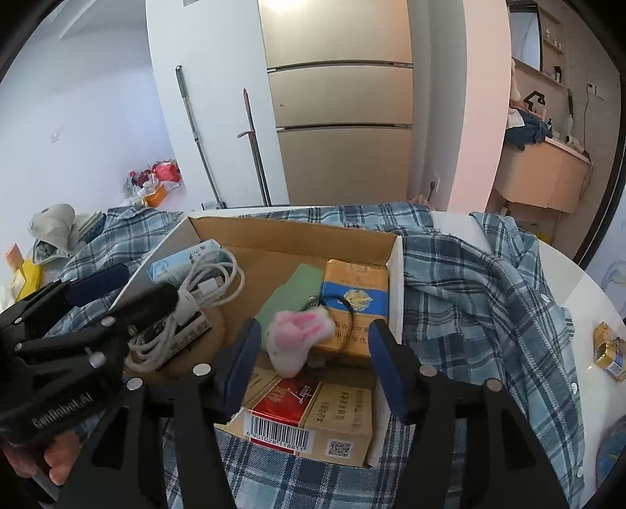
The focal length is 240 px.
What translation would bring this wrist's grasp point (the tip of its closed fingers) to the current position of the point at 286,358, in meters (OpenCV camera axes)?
(-0.017, 0.023, 0.011)

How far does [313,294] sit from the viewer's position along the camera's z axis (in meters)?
0.209

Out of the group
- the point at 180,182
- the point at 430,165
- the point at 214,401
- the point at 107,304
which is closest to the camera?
the point at 214,401

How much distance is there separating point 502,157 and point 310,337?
51.63 inches

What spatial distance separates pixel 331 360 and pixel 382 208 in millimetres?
225

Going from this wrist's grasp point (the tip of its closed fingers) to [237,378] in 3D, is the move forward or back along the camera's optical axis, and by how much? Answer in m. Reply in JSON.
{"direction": "back", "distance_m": 0.051}

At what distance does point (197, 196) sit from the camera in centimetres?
166.5

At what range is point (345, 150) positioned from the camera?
0.852m

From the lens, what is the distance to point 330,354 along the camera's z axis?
153 mm

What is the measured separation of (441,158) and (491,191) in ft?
1.197

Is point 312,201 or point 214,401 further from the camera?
point 312,201

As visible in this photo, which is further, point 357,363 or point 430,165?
point 430,165

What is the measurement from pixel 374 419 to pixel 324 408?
0.102ft

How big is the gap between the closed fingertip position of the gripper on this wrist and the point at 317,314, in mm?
26

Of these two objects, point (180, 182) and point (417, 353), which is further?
point (180, 182)

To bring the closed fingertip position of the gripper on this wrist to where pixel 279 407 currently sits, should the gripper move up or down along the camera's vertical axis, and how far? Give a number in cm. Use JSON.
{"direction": "down", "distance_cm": 3.6}

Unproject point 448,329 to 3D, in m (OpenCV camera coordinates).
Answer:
(0.113, 0.056, 0.170)

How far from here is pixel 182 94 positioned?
3.568 ft

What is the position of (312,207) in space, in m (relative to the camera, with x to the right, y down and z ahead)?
(0.000, -0.076, 0.331)

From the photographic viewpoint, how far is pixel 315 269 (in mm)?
231

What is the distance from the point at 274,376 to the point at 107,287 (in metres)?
0.142

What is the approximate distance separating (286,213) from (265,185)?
98.4 centimetres

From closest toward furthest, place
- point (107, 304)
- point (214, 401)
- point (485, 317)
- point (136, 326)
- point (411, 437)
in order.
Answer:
point (214, 401), point (136, 326), point (411, 437), point (485, 317), point (107, 304)

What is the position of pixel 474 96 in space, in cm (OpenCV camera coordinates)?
(66.6, -67.5, 63.7)

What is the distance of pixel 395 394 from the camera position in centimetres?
7.3

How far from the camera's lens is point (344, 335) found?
157mm

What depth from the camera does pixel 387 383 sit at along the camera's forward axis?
8.3cm
